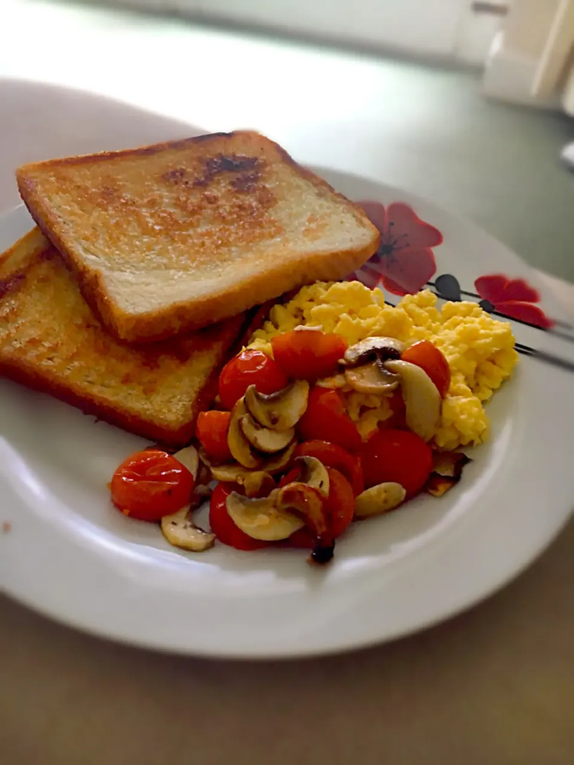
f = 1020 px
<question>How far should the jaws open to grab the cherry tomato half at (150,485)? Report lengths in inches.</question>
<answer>roughly 1 inch</answer>
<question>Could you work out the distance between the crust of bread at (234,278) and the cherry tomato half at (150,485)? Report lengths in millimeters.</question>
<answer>roughly 93 millimeters</answer>
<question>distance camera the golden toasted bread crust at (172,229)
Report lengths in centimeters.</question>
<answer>roughly 38 centimeters</answer>
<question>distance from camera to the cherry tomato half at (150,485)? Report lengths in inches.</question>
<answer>roughly 12 inches</answer>
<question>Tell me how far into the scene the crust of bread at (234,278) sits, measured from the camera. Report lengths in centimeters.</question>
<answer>roughly 36 centimeters</answer>
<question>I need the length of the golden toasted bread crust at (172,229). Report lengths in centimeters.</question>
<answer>roughly 13 centimeters</answer>
